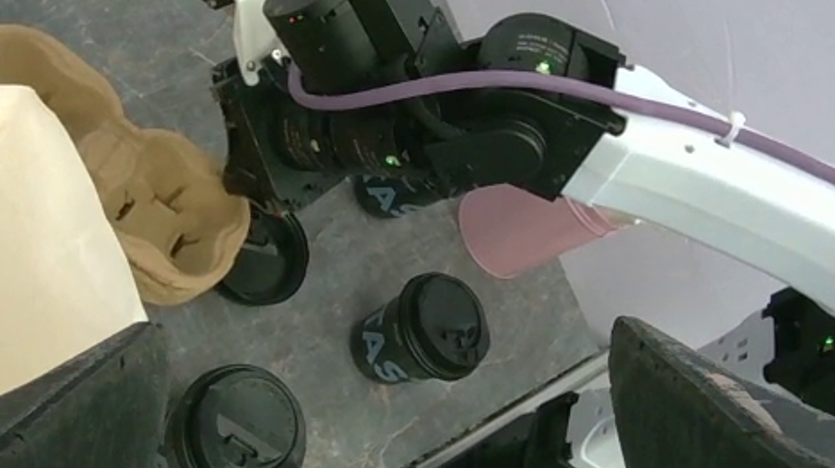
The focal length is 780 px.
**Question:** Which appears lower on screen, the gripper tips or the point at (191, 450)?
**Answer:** the point at (191, 450)

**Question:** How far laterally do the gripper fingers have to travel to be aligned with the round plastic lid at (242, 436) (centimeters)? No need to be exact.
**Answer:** left: 9

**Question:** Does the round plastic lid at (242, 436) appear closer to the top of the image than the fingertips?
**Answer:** no

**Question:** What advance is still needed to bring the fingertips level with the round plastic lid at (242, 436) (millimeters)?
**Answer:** 131

